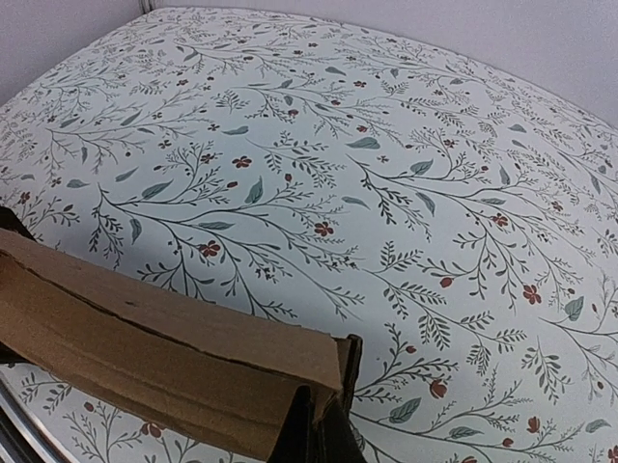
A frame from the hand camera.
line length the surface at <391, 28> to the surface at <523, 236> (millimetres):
461
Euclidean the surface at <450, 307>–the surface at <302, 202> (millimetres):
142
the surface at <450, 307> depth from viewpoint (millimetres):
217
